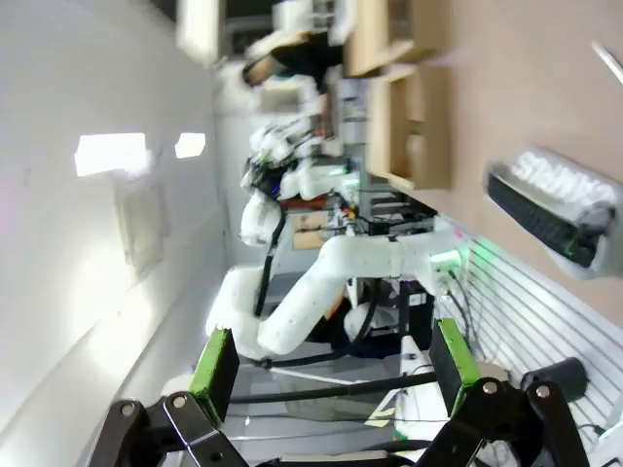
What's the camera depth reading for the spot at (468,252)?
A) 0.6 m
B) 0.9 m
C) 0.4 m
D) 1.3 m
B)
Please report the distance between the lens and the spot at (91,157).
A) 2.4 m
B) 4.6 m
A)
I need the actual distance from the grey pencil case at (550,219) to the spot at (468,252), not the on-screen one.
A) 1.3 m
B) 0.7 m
B)
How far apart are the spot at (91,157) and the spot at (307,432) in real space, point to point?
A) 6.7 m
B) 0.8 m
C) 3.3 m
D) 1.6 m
C)
